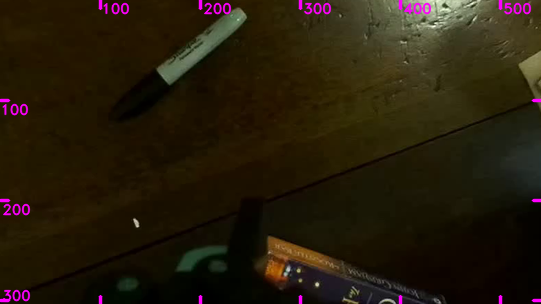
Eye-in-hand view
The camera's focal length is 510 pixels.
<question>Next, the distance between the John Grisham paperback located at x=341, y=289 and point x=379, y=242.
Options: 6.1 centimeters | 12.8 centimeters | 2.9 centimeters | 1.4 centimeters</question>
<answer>6.1 centimeters</answer>
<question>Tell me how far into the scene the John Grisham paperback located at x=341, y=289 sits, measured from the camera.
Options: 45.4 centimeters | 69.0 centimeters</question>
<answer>45.4 centimeters</answer>
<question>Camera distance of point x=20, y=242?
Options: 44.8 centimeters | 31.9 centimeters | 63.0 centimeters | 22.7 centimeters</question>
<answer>44.8 centimeters</answer>
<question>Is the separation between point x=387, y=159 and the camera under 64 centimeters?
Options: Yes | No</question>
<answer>Yes</answer>
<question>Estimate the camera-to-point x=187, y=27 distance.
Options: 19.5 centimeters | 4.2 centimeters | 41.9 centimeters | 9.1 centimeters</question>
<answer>41.9 centimeters</answer>
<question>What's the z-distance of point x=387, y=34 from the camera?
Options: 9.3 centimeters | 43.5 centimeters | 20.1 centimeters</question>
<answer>43.5 centimeters</answer>
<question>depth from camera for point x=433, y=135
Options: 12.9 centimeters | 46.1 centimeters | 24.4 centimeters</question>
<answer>46.1 centimeters</answer>
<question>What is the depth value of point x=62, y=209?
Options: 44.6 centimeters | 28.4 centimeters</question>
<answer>44.6 centimeters</answer>
